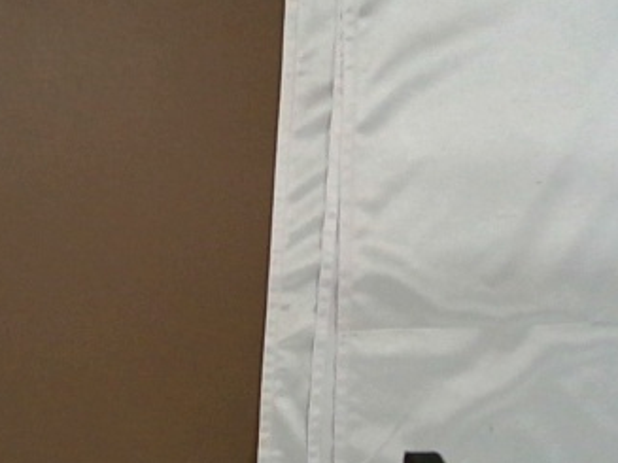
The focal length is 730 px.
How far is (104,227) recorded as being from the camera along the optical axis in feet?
1.948

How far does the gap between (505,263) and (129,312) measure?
1.033 ft

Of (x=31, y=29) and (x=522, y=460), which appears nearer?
(x=31, y=29)

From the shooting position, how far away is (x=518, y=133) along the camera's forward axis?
0.606 metres

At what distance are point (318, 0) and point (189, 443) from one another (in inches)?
15.13

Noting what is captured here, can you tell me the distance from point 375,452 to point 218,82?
34.0 centimetres

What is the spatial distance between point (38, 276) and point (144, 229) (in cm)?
9.9

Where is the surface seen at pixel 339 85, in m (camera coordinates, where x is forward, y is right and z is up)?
(0.587, 0.023, 0.116)

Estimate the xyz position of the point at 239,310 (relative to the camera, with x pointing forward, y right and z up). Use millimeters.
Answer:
(614, -60, -66)

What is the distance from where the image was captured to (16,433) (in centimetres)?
61.5

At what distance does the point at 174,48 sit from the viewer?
575mm

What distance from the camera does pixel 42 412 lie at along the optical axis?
0.615 metres

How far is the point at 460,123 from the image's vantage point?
0.601m

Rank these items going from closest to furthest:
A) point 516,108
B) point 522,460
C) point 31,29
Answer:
point 31,29 → point 516,108 → point 522,460

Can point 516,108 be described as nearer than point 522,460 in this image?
Yes

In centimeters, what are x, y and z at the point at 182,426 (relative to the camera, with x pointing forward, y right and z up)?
(62.6, -11.0, -16.7)

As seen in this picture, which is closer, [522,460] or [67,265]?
[67,265]

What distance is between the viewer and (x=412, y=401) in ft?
2.091

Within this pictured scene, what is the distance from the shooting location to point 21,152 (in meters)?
0.578

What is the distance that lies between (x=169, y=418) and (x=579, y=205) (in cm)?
38.5

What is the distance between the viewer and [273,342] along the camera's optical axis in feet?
2.034

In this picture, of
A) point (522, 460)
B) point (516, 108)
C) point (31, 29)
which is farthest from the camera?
point (522, 460)

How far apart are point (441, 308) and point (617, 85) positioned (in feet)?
0.744
